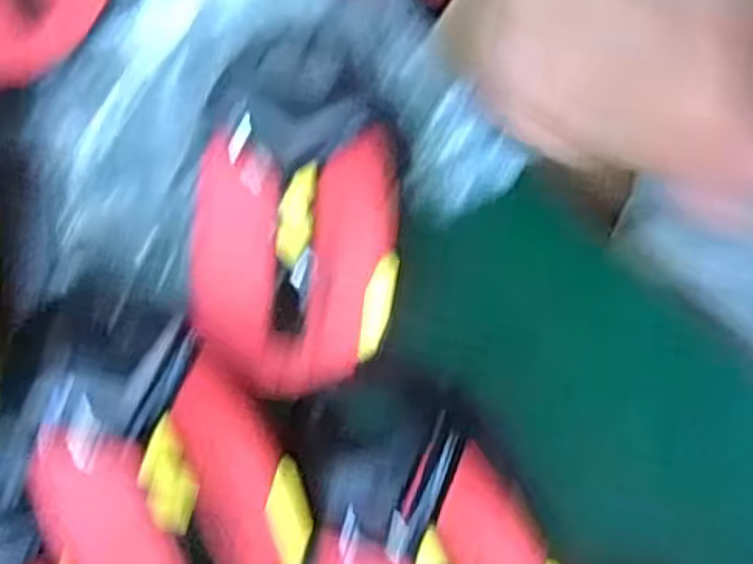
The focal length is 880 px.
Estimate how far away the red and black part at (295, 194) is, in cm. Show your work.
Endpoints: (307, 35), (291, 397)
Real size ≈ 11.7 cm
Size in pixels = √((307 - 291)² + (397 - 35)²) = 362 px
Depth = focal length · real size / size in pixels = 880 · 11.7 / 362 = 28.4 cm
